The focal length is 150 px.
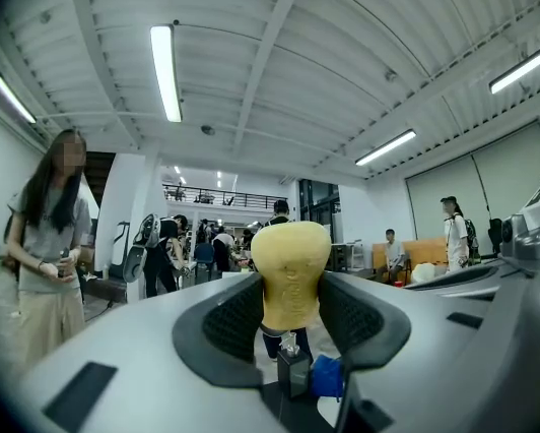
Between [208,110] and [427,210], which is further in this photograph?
[427,210]

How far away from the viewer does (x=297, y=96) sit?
161.5cm

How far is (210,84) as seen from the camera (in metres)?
1.455

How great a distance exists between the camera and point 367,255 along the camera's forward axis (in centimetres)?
404.3

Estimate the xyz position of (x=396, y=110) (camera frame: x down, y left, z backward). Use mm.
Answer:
(-1528, -1817, -1479)

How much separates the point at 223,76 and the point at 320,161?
258.6 centimetres

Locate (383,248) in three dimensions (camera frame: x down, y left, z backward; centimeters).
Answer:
(93.0, -298.4, -346.5)

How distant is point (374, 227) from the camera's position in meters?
3.957

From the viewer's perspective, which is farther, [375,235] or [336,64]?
[375,235]

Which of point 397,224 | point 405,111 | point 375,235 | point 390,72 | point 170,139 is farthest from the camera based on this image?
point 375,235

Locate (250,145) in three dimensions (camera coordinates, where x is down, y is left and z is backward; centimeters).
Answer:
(-135.1, 40.4, -278.5)

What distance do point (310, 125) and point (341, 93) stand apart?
747 millimetres

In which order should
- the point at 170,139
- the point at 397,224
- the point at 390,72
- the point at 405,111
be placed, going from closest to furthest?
the point at 390,72 < the point at 405,111 < the point at 170,139 < the point at 397,224

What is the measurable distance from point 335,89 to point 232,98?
1.340 meters

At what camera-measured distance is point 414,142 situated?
7.040 ft

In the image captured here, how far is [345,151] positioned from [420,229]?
2877mm

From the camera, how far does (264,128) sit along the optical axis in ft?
7.548

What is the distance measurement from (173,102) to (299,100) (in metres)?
1.580

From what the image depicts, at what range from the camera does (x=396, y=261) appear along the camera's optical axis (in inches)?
106.26

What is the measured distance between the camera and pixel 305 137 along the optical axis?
8.129 feet

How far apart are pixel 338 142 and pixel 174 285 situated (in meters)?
3.537

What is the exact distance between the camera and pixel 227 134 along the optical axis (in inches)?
95.89

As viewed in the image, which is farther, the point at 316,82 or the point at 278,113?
the point at 278,113
